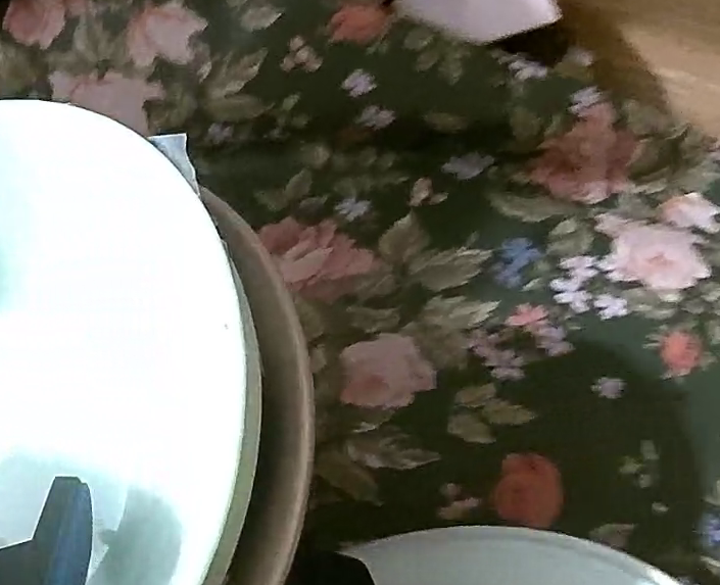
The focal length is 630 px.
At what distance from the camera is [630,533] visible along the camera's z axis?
0.597ft

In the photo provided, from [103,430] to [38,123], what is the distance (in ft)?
0.230

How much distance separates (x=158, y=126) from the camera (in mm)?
275

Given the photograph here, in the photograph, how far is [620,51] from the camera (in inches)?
12.40

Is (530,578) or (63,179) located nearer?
(63,179)

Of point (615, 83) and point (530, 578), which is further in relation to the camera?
point (615, 83)

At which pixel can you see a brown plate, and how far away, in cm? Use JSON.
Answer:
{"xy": [284, 406], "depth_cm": 10.1}

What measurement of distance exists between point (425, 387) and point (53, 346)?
0.134 meters

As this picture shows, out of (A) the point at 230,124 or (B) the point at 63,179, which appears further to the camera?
(A) the point at 230,124

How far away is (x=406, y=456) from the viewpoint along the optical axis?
210 mm

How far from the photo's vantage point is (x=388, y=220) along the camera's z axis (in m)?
0.284

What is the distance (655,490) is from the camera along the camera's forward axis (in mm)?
192

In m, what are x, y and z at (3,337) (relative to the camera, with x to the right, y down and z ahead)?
(-0.088, 0.011, 0.139)

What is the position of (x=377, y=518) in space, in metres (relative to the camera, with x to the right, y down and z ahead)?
(0.008, 0.072, 0.196)

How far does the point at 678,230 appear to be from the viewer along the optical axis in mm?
274

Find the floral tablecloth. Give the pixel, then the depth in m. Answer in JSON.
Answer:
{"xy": [544, 284], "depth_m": 0.253}

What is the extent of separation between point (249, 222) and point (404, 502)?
0.151m

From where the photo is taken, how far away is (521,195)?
0.288 m

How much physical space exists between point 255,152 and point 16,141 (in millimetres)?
182
